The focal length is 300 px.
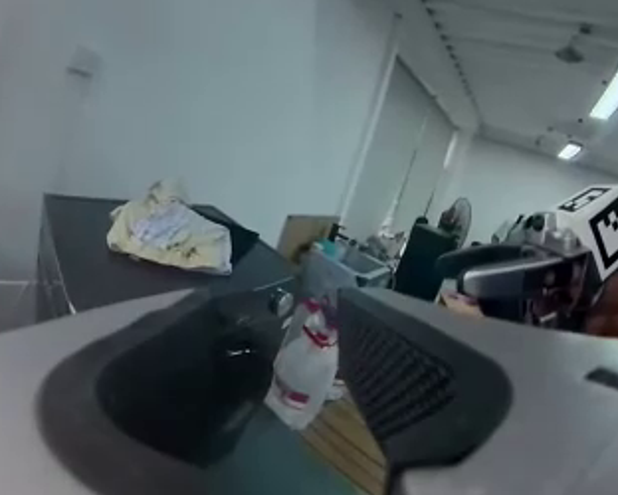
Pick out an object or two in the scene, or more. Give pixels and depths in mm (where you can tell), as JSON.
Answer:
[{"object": "machine", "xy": [84, 260], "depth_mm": 509}, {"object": "water bottle", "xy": [306, 363]}]

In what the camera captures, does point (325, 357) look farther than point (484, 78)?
No

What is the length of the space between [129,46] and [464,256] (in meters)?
1.140

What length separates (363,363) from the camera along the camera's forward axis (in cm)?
9.8

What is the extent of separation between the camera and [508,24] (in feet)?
5.813

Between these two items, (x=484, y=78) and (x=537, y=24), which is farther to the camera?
(x=484, y=78)

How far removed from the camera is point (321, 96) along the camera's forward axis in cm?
165.0

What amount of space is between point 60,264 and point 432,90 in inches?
159.42

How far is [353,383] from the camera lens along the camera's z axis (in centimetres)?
10.5

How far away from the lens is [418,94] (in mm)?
3157

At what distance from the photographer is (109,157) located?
92.5 cm

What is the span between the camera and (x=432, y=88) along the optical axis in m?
3.260

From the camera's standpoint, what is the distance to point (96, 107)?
0.795 m

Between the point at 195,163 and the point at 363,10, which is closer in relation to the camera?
the point at 195,163

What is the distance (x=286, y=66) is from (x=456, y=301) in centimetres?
279.7

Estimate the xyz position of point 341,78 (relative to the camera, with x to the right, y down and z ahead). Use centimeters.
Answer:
(23.9, -108.1, 171.8)

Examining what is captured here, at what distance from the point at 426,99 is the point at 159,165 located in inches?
137.89

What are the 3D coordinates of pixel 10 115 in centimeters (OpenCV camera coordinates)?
(-93.6, -33.7, 60.0)
